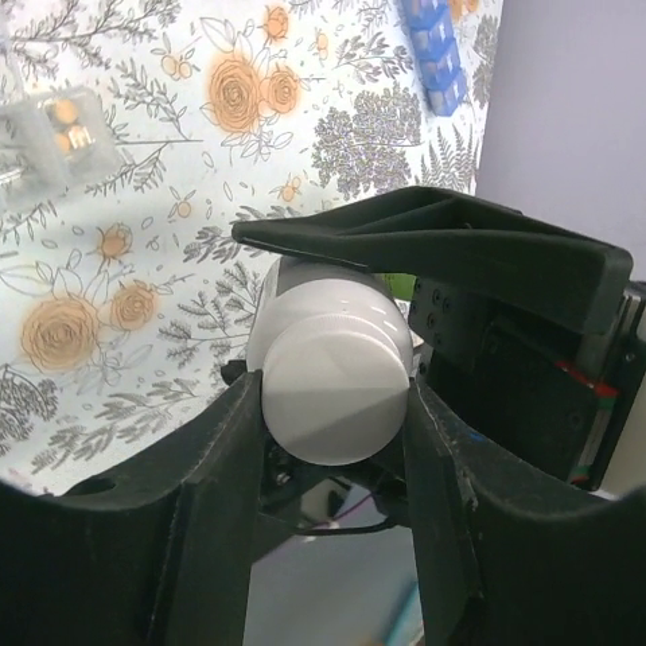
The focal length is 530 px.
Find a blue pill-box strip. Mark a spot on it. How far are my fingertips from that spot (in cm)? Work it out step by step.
Where the fingertips would meet: at (334, 391), depth ≈ 14.9 cm
Blue pill-box strip: at (435, 47), depth ≈ 44.2 cm
Ahead = object depth - fingertip depth = 44.2 - 14.9 = 29.3 cm
Right of the fingertips ≈ 8.2 cm
Down from the fingertips ≈ -25.4 cm
Distance = √(ahead² + right² + down²) = √(29.3² + 8.2² + (-25.4)²) = 39.6 cm
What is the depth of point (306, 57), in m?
0.355
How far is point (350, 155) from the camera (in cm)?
42.0
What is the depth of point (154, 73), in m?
0.273
